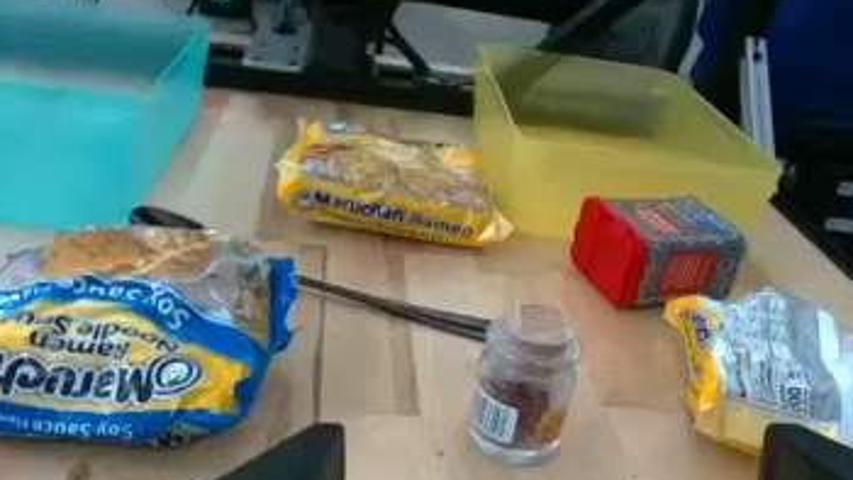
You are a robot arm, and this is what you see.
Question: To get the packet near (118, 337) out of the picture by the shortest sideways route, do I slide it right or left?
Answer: left

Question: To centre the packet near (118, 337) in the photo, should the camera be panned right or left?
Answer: left

